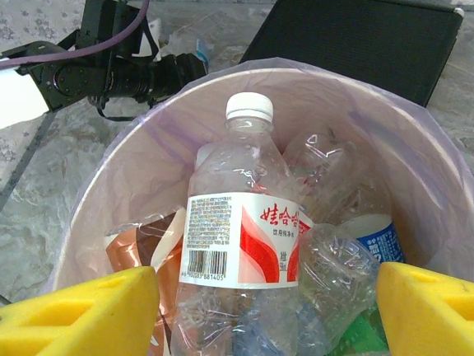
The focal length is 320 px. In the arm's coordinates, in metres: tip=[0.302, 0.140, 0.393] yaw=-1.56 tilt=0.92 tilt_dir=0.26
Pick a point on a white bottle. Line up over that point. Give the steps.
White bottle: at (236, 302)
Where the gripper would land: (327, 294)
Gap right in the image ≈ -0.038 m
Gap up in the image ≈ -0.004 m
Image right, in the arm's axes = (cos(yaw), sin(yaw)) = (cos(-1.56), sin(-1.56)) = (0.011, -1.000)
Image up, in the arm's axes = (-sin(yaw), cos(yaw)) = (1.000, 0.011)
Move = gap right · image right + gap up · image up = -0.038 · (0.011, -1.000) + (-0.004) · (1.000, 0.011) = (-0.004, 0.038) m
New position = tip + move = (0.302, 0.140) + (-0.004, 0.038) = (0.298, 0.178) m
Distance to move = √((-0.004)² + 0.038²) = 0.038 m
Lined up before the move (within 0.02 m)? 0.038 ≥ 0.02, so no
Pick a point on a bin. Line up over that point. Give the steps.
Bin: at (140, 179)
Where the gripper would land: (327, 294)
Gap right in the image ≈ -0.129 m
Gap up in the image ≈ 0.083 m
Image right, in the arm's axes = (cos(yaw), sin(yaw)) = (cos(-1.56), sin(-1.56)) = (0.011, -1.000)
Image up, in the arm's axes = (-sin(yaw), cos(yaw)) = (1.000, 0.011)
Move = gap right · image right + gap up · image up = -0.129 · (0.011, -1.000) + 0.083 · (1.000, 0.011) = (0.082, 0.130) m
New position = tip + move = (0.302, 0.140) + (0.082, 0.130) = (0.384, 0.270) m
Distance to move = √(0.082² + 0.130²) = 0.154 m
Lined up before the move (within 0.02 m)? 0.154 ≥ 0.02, so no
